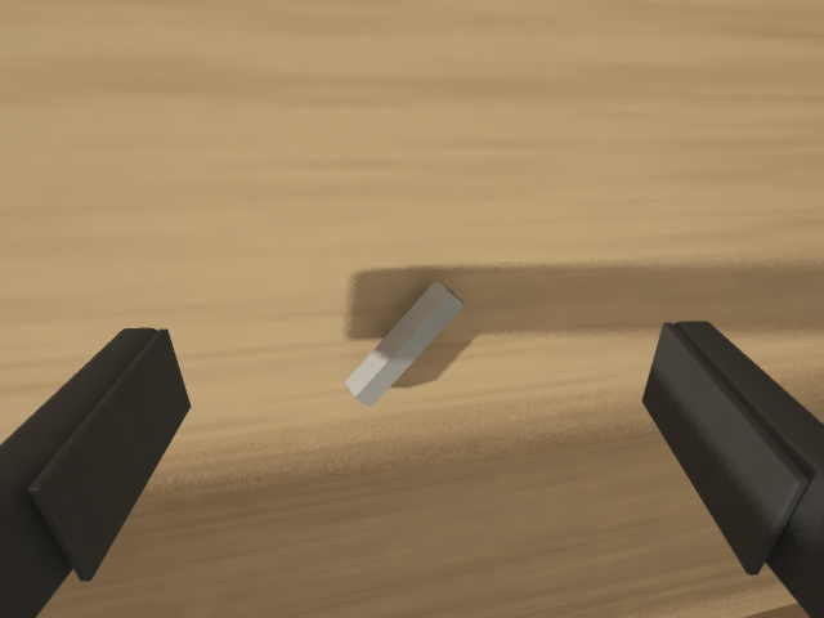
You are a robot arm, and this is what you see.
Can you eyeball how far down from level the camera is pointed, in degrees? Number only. 62
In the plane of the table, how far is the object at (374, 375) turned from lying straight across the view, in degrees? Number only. 47
